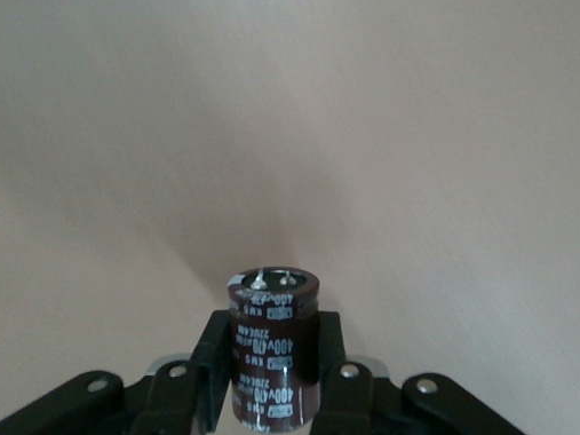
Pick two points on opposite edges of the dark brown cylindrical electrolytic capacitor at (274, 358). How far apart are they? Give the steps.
Actual size: about 5.3 cm
Endpoints: (272, 267), (277, 431)
Size in the image = sqrt((277 - 272)^2 + (431 - 267)^2) = 164 px
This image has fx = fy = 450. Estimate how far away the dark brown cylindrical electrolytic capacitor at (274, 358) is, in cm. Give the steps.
Depth = focal length * actual size / size in the image = 450 * 5.3 / 164 = 14.5 cm
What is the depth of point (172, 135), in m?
0.191
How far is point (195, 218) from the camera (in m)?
0.195
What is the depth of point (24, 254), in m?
0.199
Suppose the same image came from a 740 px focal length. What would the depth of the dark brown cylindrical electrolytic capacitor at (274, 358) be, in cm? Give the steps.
Depth = focal length * actual size / size in the image = 740 * 5.3 / 164 = 23.9 cm
